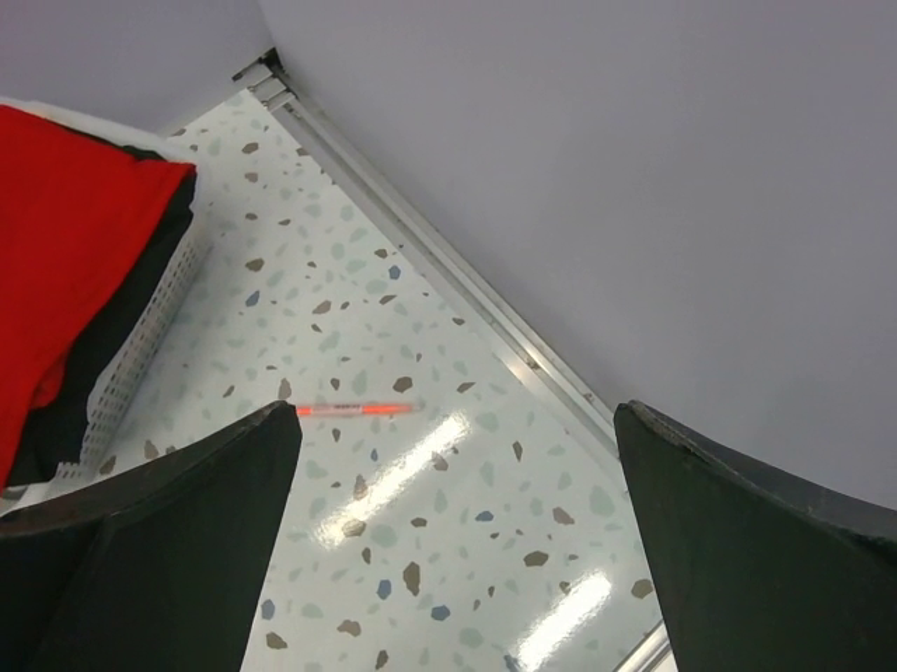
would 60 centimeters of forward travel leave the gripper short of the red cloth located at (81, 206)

no

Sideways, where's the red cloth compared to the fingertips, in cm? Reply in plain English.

The lateral shift required before the jaws line up with the red cloth is 30 centimeters left.

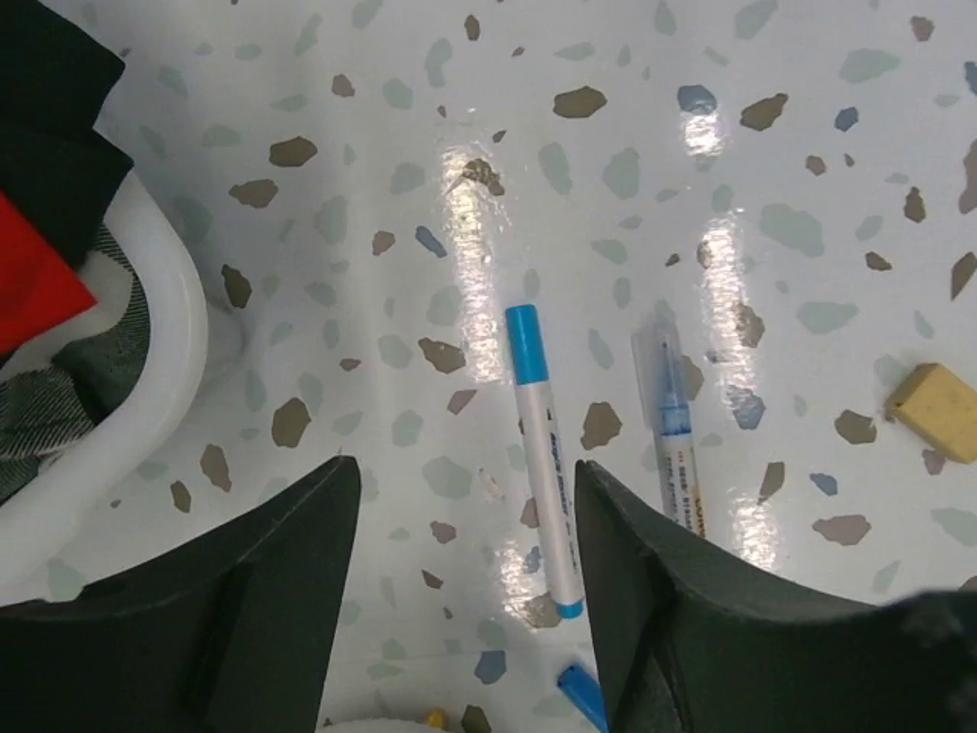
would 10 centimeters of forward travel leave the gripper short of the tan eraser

no

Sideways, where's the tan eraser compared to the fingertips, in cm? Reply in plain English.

The lateral shift required before the jaws line up with the tan eraser is 17 centimeters right.

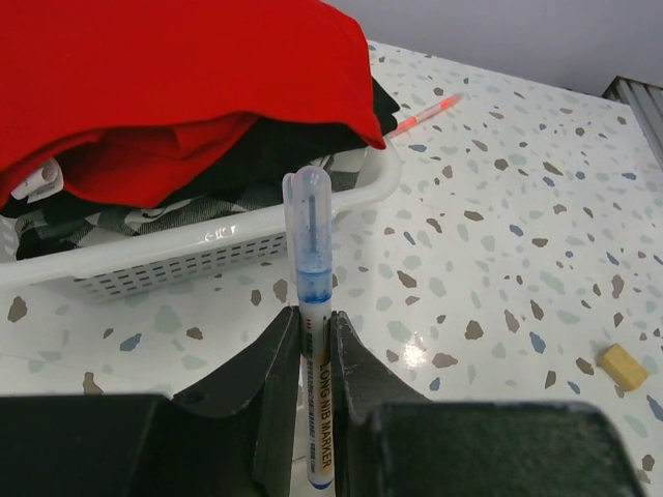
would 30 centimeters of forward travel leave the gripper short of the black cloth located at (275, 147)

no

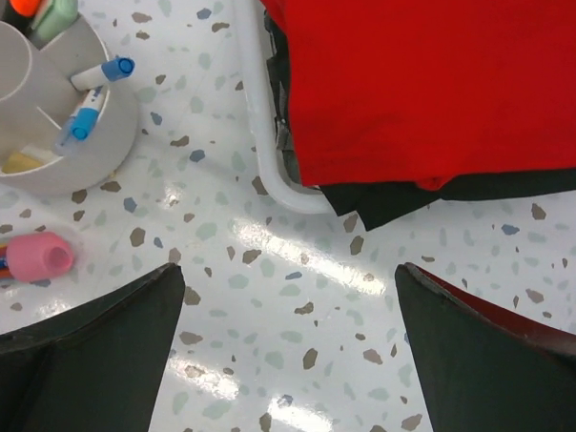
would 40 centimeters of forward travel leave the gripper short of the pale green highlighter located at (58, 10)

no

